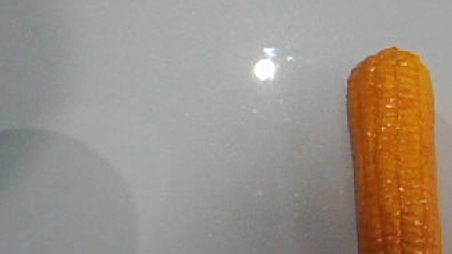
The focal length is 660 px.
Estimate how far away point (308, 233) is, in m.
0.345
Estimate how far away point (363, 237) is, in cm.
30.3
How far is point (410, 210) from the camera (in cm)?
29.5
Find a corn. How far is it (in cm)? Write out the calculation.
Position in the image: (389, 89)
Edge pixels: (355, 192), (436, 185)
Apparent size = √((436 − 355)² + (192 − 185)²) = 81 px
Real size ≈ 3.7 cm
Depth = focal length × real size ÷ apparent size = 660 × 3.7 ÷ 81 = 30.1 cm
